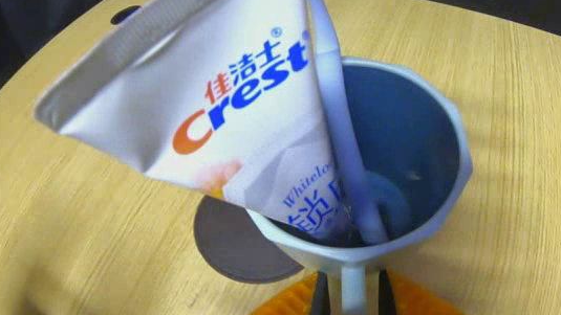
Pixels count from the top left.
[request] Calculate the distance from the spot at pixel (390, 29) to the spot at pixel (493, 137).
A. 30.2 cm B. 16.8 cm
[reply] B
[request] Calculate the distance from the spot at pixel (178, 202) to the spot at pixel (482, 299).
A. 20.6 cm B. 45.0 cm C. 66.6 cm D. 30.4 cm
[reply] A
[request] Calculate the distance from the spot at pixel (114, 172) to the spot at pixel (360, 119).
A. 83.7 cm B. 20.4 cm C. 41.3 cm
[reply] B
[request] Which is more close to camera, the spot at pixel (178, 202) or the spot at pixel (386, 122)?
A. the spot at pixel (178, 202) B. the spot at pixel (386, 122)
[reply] B
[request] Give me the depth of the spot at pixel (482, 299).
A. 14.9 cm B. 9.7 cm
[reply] A
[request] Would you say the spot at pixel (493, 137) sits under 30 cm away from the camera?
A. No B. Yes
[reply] B
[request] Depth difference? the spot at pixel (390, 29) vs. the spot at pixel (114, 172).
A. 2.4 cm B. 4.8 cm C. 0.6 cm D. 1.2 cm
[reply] B
